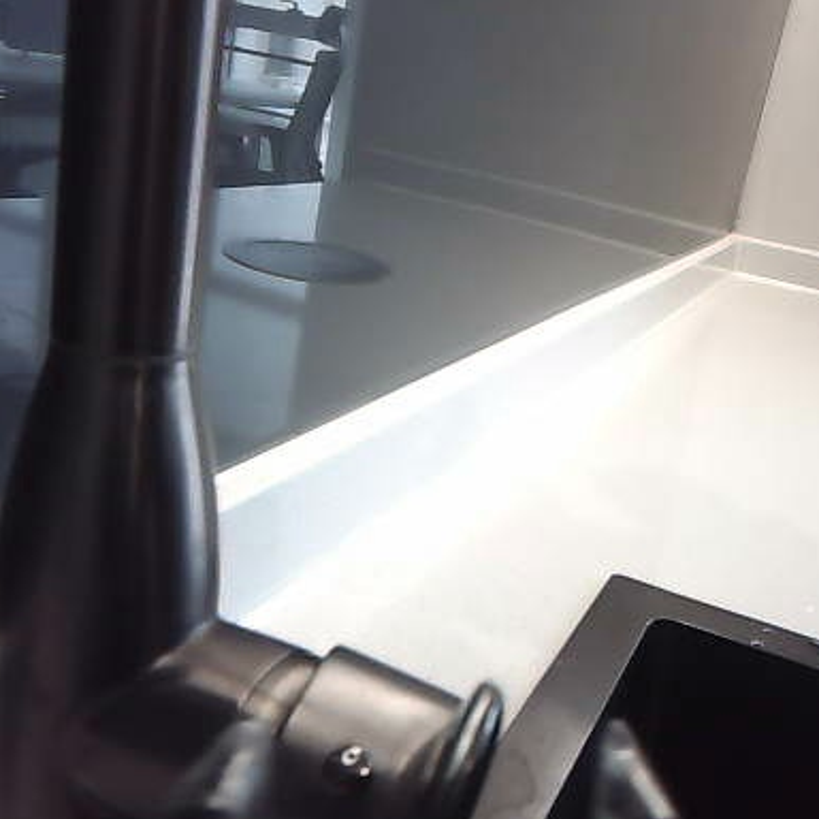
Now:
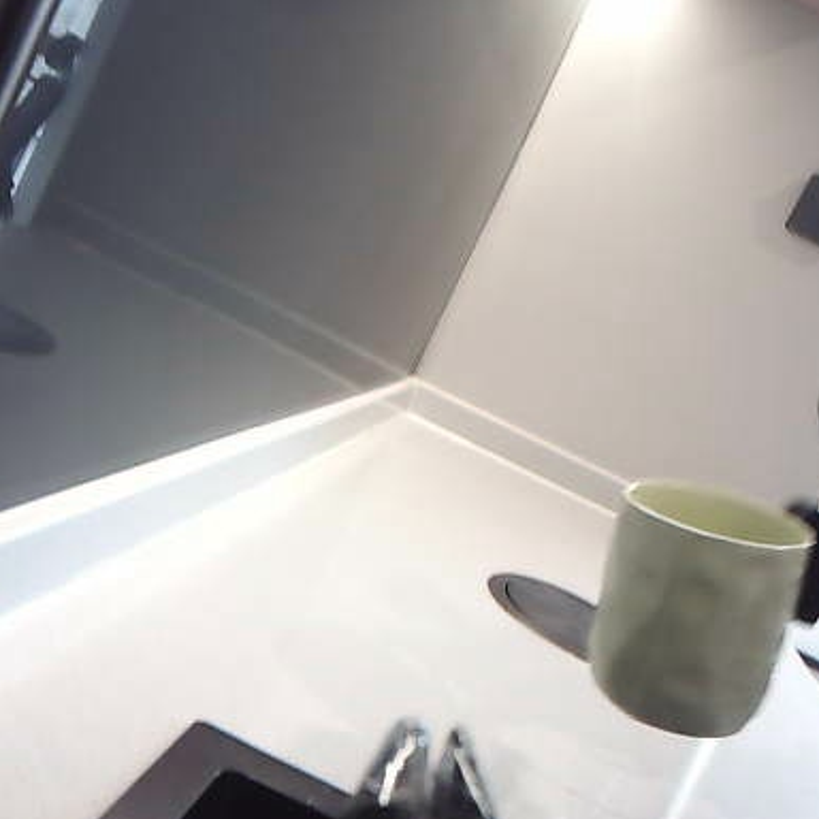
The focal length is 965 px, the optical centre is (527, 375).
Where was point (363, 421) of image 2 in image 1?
[693, 287]
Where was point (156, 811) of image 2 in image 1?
[597, 661]
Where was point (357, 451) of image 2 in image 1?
[695, 317]
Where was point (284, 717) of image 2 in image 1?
[700, 564]
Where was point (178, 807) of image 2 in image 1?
[618, 656]
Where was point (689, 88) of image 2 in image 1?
out of view
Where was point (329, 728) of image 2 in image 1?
[751, 569]
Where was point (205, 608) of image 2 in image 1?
[590, 474]
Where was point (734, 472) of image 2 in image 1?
out of view
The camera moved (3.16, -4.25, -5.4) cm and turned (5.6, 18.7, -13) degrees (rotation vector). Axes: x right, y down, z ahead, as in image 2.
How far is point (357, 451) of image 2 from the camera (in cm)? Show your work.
Same point in image 1: (695, 317)
Lens distortion: small
With the camera's turn undone = (695, 317) rotated by (-5.6, -18.7, 13) degrees = (378, 415)
Parallax in y = 415 - 451 = -36 px
Pixels from centre = 415 - 375 = 40 px
Depth = (focal length * move down - pixels from centre * move ahead) / parallax = (965 * (-4.25) - 40 * (-5.4)) / (-36) = (-4101.25 - (-216)) / (-36) = -3885.25 / (-36) = 107.9 cm
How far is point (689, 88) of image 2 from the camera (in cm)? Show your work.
Same point in image 1: out of view, so can't triangulate
Depth ≈ 130.8 cm
